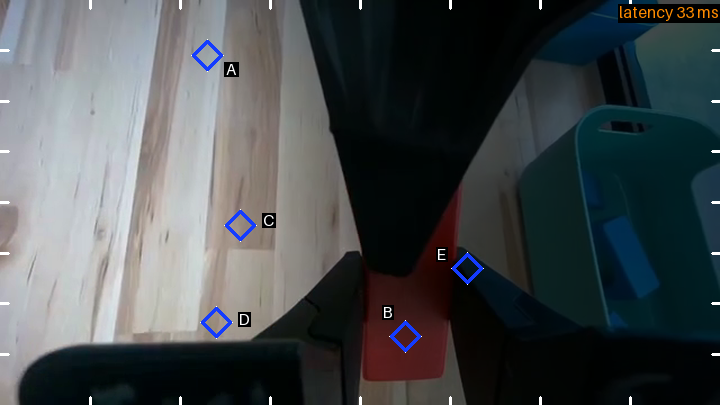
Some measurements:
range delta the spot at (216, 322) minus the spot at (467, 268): 14 centimetres
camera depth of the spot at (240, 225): 24 centimetres
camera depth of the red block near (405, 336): 9 centimetres
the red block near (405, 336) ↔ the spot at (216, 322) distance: 17 centimetres
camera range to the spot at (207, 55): 27 centimetres
